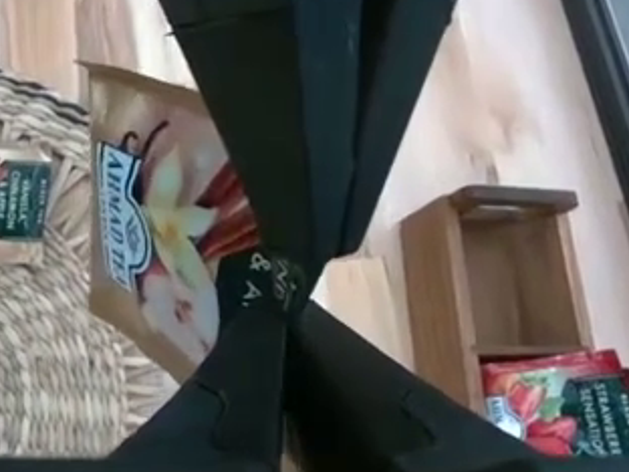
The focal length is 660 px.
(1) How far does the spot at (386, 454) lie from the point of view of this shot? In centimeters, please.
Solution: 6.2cm.
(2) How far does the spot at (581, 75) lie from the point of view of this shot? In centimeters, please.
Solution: 49.7cm.
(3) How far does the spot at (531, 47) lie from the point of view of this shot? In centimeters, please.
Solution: 48.8cm.
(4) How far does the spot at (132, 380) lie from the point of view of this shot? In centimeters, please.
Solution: 31.4cm.
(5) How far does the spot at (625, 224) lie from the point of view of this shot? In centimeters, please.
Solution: 47.0cm.
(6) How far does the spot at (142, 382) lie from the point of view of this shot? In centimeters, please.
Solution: 31.6cm.
